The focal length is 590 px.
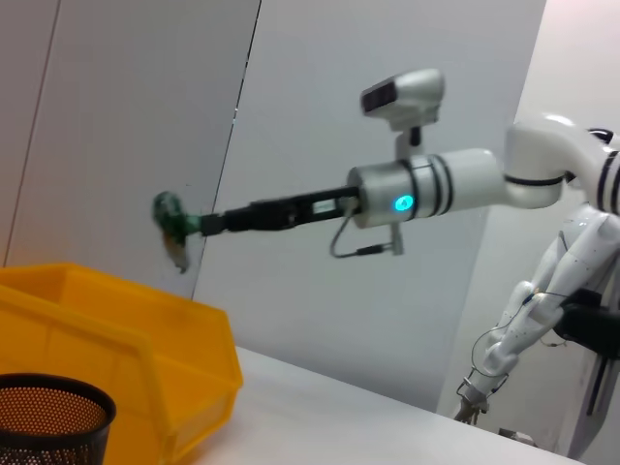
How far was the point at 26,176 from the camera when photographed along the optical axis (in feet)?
1.758

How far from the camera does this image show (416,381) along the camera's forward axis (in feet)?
2.810

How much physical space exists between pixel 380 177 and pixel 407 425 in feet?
1.126

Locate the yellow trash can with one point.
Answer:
(108, 319)

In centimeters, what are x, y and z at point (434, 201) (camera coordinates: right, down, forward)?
(12.7, -3.2, 57.7)

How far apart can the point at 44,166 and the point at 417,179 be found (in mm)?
350

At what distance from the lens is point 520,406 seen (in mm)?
2552

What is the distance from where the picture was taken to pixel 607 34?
7.650ft

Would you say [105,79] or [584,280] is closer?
[105,79]

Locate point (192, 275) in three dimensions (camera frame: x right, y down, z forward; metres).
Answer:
(-0.173, 0.063, 0.915)

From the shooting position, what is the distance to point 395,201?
56.5cm

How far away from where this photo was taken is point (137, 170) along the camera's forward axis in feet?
2.290

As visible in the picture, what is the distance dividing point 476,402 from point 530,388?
0.678 m

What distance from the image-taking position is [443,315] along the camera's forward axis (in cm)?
84.7

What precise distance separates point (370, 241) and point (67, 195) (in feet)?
1.424

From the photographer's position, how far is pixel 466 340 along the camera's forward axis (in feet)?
8.377

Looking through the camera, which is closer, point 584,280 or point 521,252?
point 584,280

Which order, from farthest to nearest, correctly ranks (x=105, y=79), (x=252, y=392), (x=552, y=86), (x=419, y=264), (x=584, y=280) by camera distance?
(x=552, y=86), (x=584, y=280), (x=419, y=264), (x=252, y=392), (x=105, y=79)
